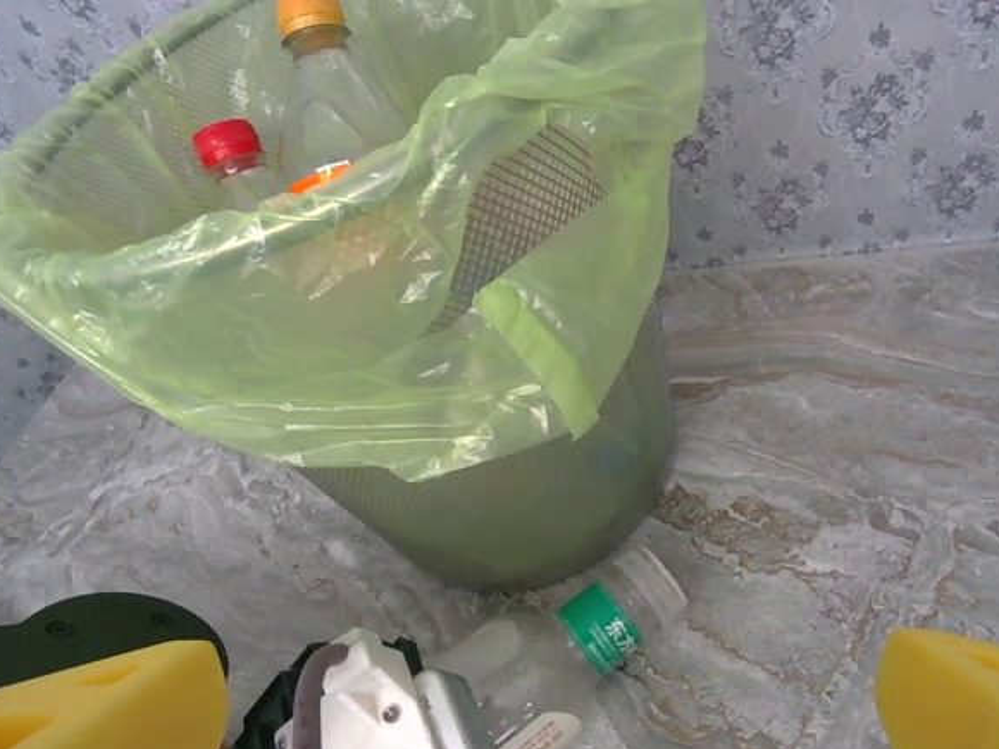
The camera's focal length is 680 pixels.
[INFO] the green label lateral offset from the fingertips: right by 3 centimetres
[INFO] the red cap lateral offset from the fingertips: left by 16 centimetres
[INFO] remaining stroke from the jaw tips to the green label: 18 centimetres
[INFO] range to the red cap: 34 centimetres
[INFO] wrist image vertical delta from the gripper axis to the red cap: up by 5 centimetres
